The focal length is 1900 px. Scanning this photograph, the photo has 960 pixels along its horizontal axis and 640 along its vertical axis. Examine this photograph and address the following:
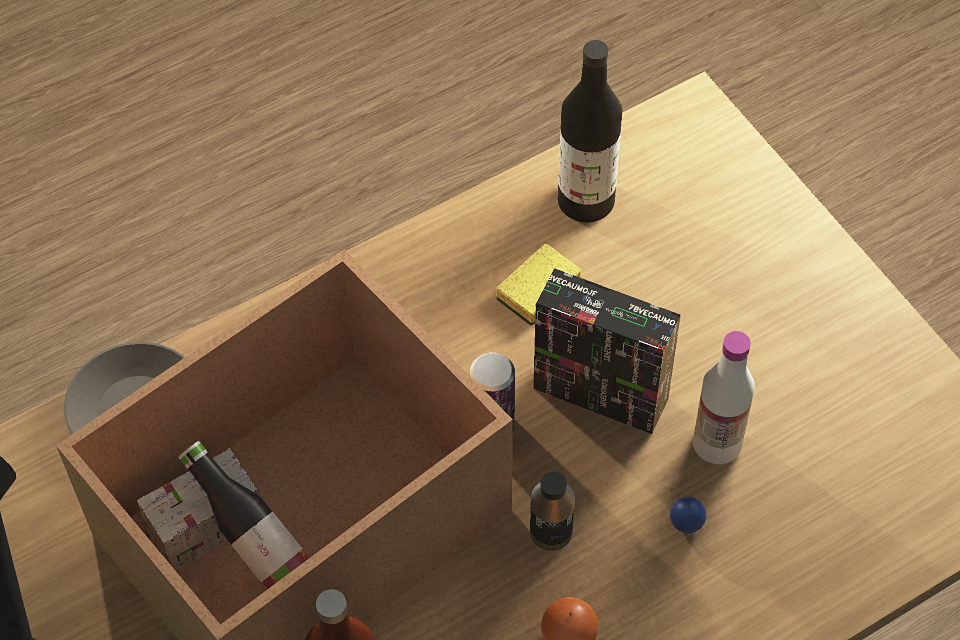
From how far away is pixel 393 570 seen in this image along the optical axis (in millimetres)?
2150

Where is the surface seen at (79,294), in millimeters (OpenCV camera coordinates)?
(-711, -45, 3379)

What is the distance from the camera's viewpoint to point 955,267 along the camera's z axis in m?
3.392

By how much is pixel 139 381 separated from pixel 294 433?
0.211 meters

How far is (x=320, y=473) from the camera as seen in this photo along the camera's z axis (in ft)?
7.553

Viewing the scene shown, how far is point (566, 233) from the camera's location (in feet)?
8.181

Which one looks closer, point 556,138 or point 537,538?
point 537,538

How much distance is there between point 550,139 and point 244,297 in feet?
2.136

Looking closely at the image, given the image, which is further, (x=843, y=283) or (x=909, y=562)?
(x=843, y=283)

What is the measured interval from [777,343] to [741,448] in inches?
6.33

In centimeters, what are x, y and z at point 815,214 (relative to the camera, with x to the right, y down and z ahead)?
(44.2, -13.9, 250.6)

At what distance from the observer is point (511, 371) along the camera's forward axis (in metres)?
2.224

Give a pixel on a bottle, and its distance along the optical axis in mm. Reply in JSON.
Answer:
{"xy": [725, 403], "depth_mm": 2188}

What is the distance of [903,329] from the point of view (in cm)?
240.8

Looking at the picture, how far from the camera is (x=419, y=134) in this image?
356.6 cm

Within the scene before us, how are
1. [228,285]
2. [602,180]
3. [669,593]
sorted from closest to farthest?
[669,593]
[602,180]
[228,285]

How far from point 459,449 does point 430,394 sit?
17.1 centimetres

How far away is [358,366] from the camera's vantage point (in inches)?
93.82

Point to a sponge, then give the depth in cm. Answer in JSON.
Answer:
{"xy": [532, 281], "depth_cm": 242.2}
